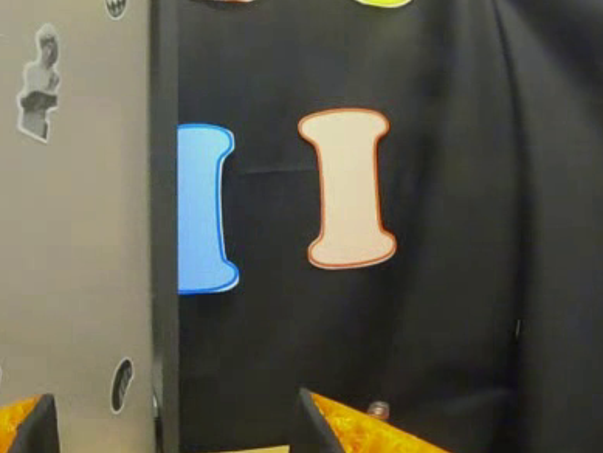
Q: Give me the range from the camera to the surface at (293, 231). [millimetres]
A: 868 millimetres
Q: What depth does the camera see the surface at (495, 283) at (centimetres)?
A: 89 centimetres
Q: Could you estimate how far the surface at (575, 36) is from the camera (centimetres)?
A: 71 centimetres
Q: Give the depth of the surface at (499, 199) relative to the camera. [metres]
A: 0.87 metres
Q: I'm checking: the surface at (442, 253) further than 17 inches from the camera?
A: yes
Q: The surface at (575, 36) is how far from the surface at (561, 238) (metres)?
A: 0.39 metres
